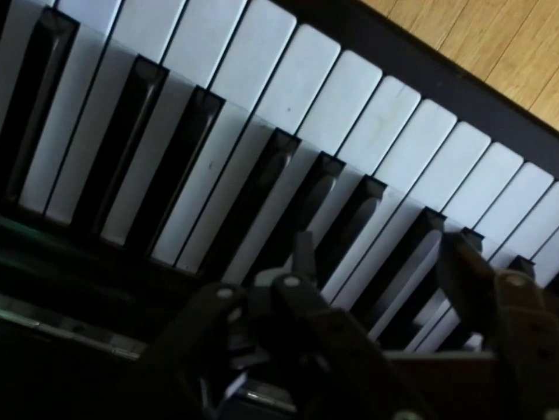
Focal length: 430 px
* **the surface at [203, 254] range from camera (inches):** 10
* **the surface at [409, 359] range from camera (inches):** 4
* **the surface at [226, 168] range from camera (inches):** 9
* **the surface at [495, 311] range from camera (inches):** 4
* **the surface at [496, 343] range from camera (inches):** 4
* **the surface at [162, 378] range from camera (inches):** 3
